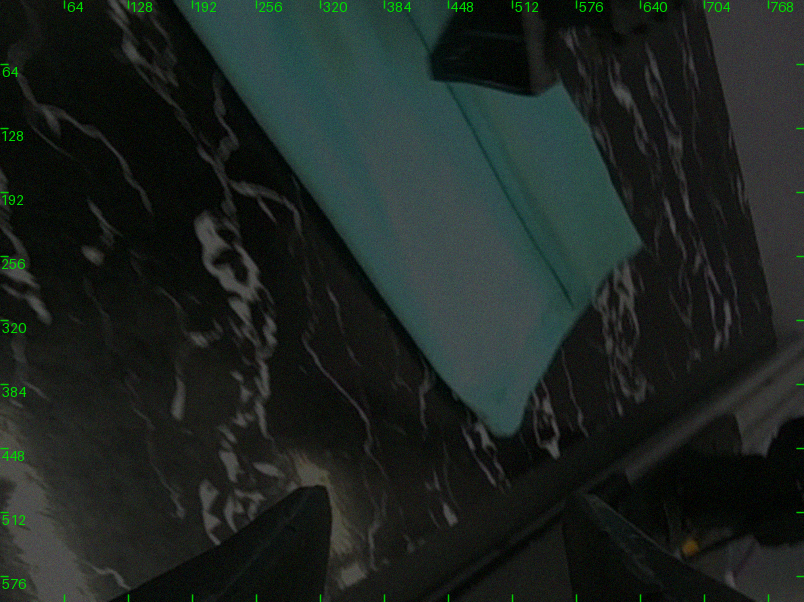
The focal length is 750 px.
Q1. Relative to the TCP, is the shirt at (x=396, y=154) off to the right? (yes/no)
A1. No.

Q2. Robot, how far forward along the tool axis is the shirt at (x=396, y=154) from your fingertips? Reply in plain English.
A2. The shirt at (x=396, y=154): 30 cm.

